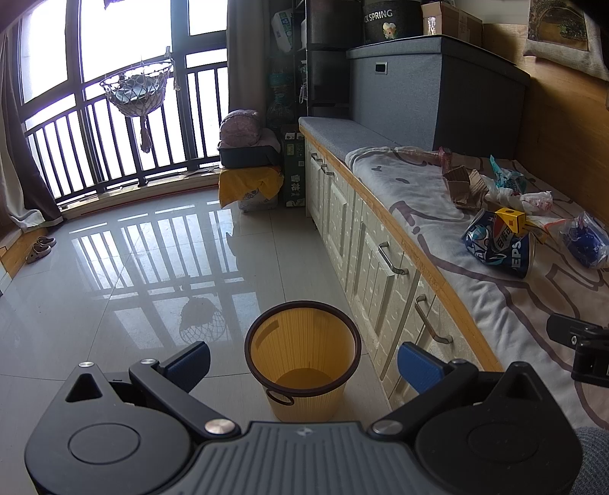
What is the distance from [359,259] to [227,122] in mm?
1047

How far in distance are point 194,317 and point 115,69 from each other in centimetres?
189.8

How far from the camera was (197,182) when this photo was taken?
1906mm

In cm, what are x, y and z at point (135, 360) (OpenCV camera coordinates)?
(-58.2, 28.4, 82.8)

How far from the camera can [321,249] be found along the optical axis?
4.238 ft

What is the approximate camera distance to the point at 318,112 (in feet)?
3.992

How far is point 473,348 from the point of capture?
283 mm

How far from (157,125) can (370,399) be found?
6.886 ft

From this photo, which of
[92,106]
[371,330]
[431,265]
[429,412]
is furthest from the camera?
[92,106]

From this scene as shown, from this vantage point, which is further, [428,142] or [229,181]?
[229,181]

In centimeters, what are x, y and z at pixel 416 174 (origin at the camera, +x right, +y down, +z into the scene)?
(24.0, -21.9, 54.4)

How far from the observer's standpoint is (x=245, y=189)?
1412 millimetres

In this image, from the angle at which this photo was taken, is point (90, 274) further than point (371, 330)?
Yes

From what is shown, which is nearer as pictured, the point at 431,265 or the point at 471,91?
the point at 431,265

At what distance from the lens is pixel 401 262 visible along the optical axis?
1.699 ft

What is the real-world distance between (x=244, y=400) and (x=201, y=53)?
2.021 meters

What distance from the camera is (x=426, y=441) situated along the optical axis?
0.052 meters

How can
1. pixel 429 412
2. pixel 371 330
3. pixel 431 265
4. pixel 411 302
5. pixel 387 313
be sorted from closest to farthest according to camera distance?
pixel 429 412
pixel 431 265
pixel 411 302
pixel 387 313
pixel 371 330

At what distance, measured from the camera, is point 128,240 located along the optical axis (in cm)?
143.5

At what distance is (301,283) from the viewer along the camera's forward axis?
3.677ft

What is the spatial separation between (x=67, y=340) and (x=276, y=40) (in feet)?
6.395

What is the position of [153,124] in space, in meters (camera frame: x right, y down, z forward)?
(-1.086, -1.100, 1.617)

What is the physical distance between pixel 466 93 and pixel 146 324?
1.290 metres
